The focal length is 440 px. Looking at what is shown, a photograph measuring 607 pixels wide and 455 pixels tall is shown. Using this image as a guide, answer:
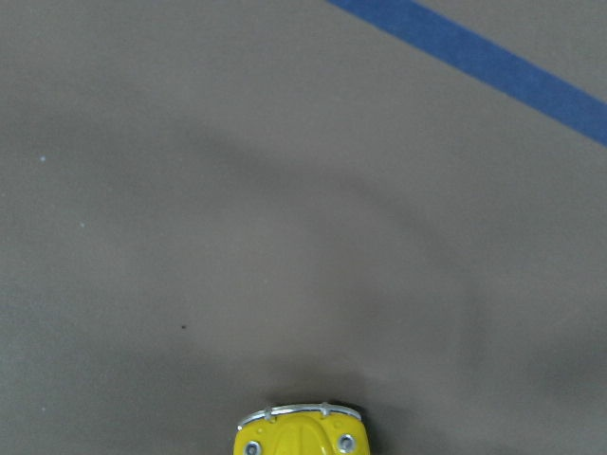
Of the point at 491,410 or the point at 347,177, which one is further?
the point at 491,410

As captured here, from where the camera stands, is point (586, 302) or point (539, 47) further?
point (586, 302)

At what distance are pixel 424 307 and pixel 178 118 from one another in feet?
0.340

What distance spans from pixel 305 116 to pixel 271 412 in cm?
10.3

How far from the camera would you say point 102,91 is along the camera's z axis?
132 mm

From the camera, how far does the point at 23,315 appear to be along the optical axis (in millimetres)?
158

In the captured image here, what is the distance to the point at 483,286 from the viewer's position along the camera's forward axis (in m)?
0.153

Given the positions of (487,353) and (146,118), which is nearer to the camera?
(146,118)

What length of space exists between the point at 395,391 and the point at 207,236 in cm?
9.2

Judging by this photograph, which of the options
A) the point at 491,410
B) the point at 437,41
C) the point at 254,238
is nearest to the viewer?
the point at 437,41

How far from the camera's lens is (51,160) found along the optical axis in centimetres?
13.9

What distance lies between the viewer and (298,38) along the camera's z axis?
0.127 meters

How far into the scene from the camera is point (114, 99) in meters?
0.132

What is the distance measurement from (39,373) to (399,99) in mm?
163

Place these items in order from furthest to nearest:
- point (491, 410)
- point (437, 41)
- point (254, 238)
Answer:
point (491, 410) → point (254, 238) → point (437, 41)

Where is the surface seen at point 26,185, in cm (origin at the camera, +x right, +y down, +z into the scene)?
(-8.9, -1.4, 14.1)

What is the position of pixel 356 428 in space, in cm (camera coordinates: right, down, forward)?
(1.8, 6.8, 15.0)

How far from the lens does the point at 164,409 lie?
0.171 metres

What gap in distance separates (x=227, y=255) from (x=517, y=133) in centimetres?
10.0

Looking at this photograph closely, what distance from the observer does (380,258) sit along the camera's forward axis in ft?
0.490

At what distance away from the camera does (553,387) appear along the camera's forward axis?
167 millimetres

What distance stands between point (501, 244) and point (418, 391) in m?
0.064

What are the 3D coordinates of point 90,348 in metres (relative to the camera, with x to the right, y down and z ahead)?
(-0.078, 0.044, 0.162)
